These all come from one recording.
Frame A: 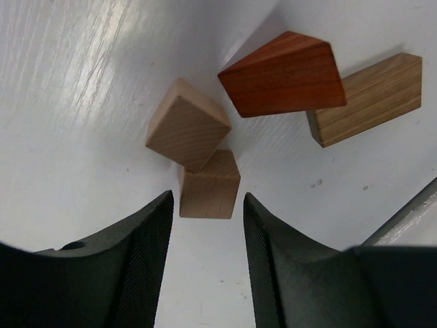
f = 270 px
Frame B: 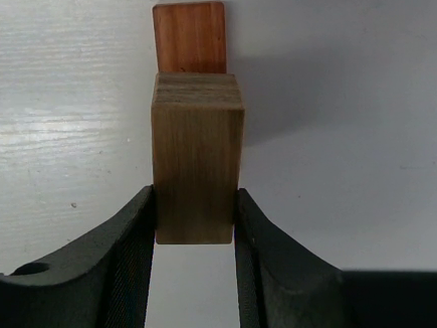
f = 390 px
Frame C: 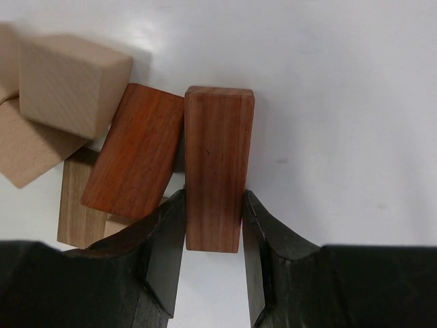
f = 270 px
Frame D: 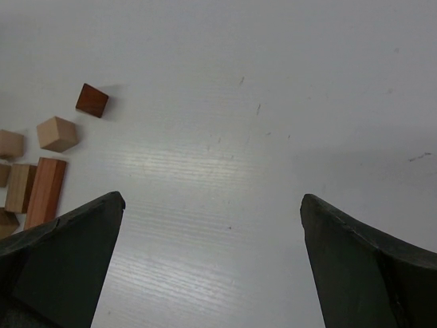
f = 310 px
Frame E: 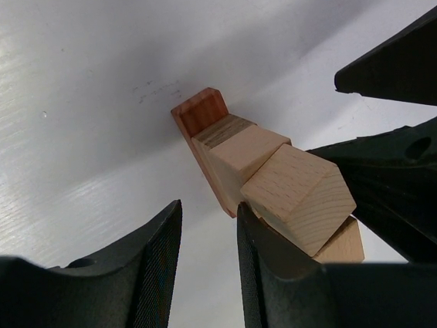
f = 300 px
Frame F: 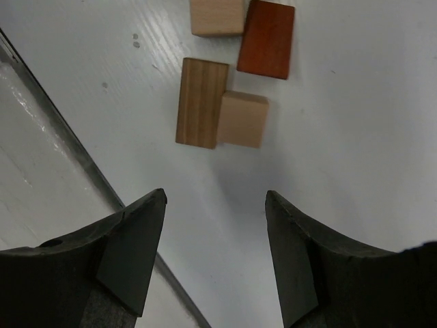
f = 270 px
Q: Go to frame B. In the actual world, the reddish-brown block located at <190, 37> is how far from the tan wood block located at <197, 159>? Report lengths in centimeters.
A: Approx. 6.0 centimetres
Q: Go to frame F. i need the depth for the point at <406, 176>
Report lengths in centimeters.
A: Approx. 20.7 centimetres
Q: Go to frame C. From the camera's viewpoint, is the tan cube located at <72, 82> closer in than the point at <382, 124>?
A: Yes
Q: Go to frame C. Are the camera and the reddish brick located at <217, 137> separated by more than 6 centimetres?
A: Yes
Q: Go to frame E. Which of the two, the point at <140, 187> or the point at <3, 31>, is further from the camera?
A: The point at <140, 187>
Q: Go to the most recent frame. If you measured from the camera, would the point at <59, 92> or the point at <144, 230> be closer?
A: The point at <144, 230>
